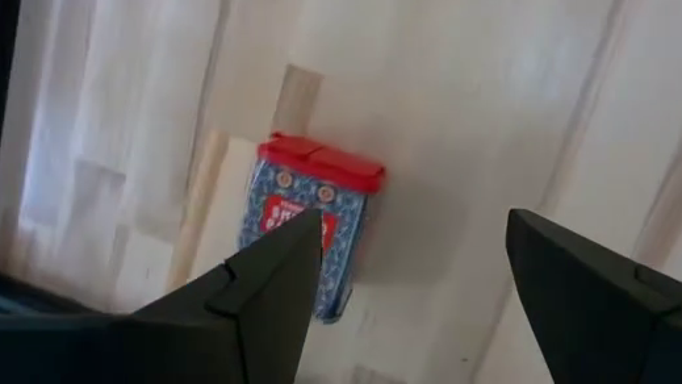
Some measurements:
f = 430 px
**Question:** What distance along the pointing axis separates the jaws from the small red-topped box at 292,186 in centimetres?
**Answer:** 9.7 centimeters

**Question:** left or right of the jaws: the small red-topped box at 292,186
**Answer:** left

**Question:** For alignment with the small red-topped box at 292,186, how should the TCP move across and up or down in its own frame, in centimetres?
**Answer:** left 5.4 centimeters, then down 3.3 centimeters

